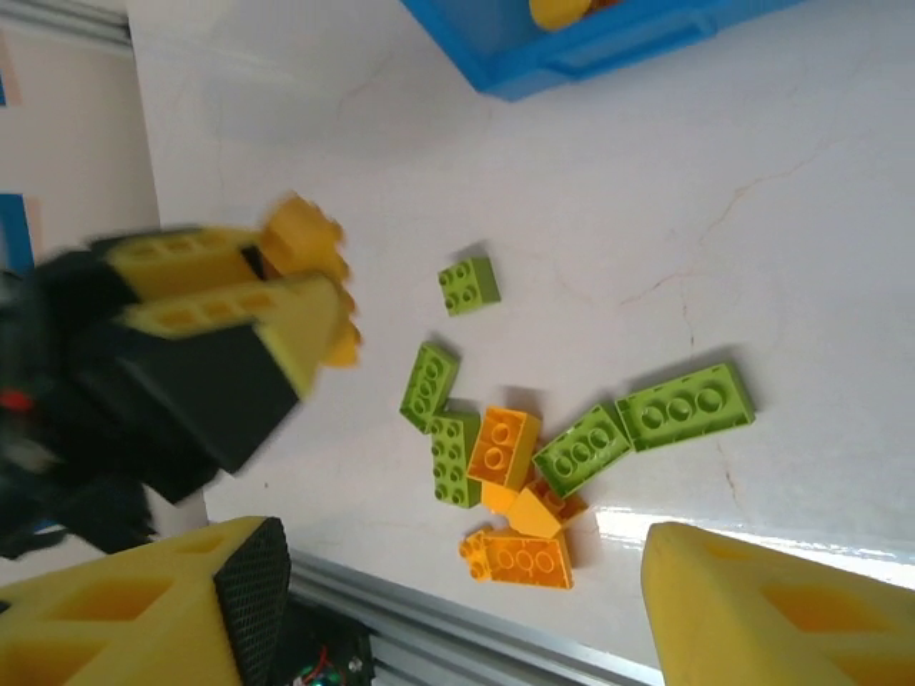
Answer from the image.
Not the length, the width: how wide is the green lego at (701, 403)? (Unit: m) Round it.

About 0.03 metres.

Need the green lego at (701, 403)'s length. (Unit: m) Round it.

About 0.07 metres.

